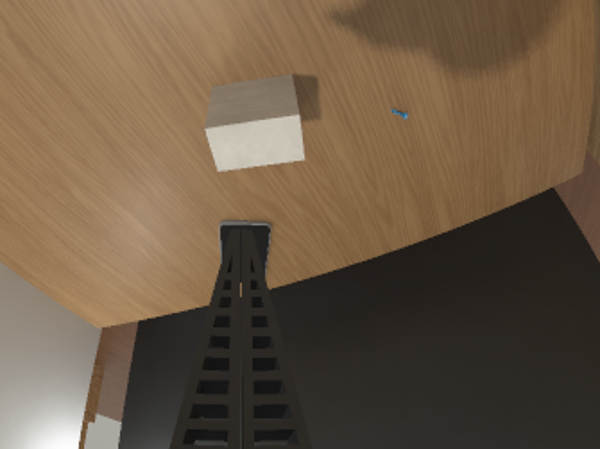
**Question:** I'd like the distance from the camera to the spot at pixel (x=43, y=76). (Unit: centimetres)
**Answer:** Approx. 33.5 centimetres

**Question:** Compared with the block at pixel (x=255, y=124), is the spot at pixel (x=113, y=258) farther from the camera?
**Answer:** Yes

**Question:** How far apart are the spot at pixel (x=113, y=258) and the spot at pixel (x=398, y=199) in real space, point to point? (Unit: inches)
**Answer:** Approx. 18.9 inches

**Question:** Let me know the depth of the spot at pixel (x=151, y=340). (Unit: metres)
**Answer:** Approx. 0.926 metres

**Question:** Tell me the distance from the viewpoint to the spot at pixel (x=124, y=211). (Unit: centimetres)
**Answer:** Approx. 51.4 centimetres

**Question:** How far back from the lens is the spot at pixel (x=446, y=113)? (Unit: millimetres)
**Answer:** Approx. 436 millimetres

